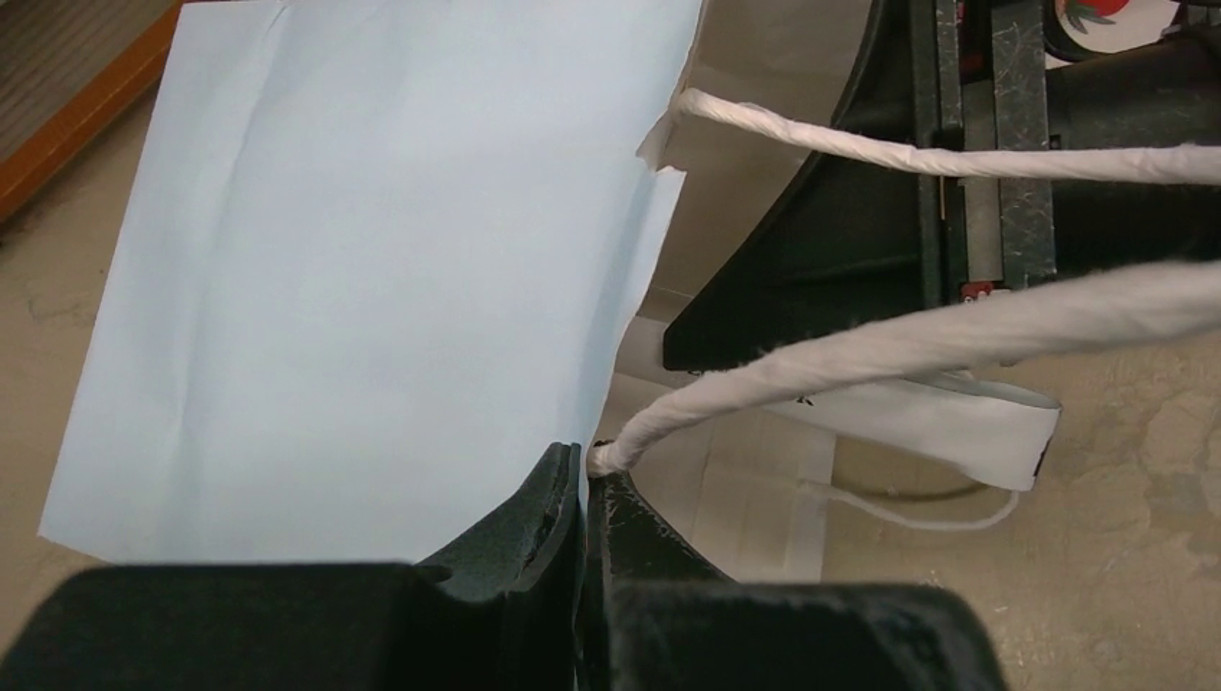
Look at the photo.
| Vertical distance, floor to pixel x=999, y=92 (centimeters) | 17 |
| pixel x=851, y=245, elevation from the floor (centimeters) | 15 |
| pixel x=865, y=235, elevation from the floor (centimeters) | 15 |
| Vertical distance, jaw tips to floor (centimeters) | 16 |
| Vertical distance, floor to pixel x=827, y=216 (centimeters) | 15 |
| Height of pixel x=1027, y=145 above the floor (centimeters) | 17 |
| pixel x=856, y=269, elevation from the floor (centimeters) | 15 |
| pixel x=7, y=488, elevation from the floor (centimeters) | 0 |
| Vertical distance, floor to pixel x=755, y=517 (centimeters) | 0 |
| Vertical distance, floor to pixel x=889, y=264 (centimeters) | 15 |
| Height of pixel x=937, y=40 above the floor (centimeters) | 17 |
